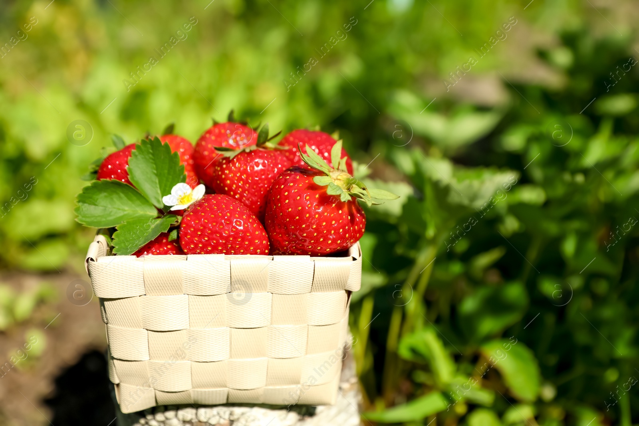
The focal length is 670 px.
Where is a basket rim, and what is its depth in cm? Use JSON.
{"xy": [104, 249], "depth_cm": 26.9}
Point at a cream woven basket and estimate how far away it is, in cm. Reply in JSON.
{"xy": [223, 327], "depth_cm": 26.9}
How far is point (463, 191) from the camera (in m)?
0.331
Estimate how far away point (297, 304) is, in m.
0.271
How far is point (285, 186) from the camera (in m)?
0.270
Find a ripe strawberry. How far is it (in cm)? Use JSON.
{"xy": [317, 207], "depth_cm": 26.6}
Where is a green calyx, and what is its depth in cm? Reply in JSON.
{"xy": [342, 178], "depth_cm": 27.2}
